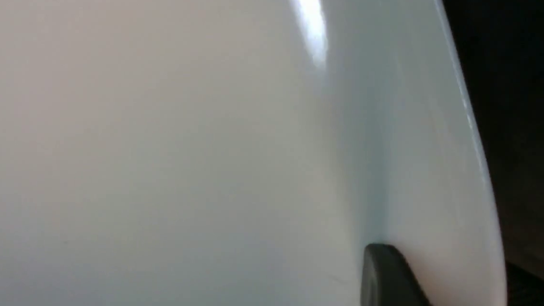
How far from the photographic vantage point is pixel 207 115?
0.165m

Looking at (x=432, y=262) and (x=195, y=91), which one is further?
(x=195, y=91)

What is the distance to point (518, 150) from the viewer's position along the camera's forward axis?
12.7 centimetres

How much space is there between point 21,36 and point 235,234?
115mm

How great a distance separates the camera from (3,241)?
0.185 metres

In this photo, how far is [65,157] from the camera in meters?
0.178

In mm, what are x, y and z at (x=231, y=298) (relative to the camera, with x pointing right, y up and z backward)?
(-16, -58, -170)

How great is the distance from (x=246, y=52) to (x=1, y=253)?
13.6cm

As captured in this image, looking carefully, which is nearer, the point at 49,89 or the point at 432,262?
the point at 432,262

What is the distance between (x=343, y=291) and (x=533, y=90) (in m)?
0.091

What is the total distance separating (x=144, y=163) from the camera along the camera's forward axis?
17.1cm

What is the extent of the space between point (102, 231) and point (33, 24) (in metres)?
0.086

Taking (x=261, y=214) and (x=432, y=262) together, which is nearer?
(x=432, y=262)

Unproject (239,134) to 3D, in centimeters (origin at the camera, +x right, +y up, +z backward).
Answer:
(-1.2, 0.7, -16.3)

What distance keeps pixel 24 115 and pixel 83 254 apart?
0.205ft

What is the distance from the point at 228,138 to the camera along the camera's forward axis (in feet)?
0.538

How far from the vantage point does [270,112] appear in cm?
16.1

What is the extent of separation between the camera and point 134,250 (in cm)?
17.6

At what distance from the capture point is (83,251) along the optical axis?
0.594ft

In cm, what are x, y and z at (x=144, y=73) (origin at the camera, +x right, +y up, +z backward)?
(-4.9, 3.0, -16.7)

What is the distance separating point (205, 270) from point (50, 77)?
0.325 feet
